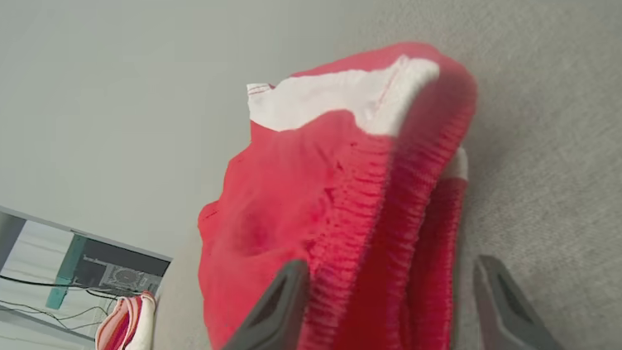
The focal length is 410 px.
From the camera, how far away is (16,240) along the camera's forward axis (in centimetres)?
146.1

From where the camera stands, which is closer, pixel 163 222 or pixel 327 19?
pixel 327 19

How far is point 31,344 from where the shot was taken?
1.957 m

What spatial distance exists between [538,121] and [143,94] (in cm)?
75.4

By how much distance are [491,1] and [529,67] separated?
0.056 m

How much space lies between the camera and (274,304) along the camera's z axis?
3.57 inches

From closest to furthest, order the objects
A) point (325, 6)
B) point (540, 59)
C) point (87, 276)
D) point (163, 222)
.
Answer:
point (540, 59)
point (325, 6)
point (163, 222)
point (87, 276)

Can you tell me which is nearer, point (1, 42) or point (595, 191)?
point (595, 191)

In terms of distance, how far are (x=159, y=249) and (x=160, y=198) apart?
20.2cm

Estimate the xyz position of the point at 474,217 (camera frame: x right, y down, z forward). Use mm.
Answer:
(52, 14, 125)

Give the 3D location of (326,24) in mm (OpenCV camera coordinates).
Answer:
(25, -230, 648)

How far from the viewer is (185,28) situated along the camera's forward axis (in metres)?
0.678

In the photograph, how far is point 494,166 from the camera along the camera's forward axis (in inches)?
4.96

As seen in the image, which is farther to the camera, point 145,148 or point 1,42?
point 145,148

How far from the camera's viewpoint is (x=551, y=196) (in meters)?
0.103

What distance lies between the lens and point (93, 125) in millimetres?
834

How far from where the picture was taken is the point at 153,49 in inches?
27.93

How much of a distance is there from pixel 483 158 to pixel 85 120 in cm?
83.8

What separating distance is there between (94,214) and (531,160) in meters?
1.073

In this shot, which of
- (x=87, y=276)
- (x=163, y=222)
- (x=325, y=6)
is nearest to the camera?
(x=325, y=6)

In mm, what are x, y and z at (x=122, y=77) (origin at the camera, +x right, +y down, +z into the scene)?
(-309, -160, 752)

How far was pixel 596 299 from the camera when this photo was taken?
8.3 centimetres

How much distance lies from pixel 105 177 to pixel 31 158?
13.4 cm
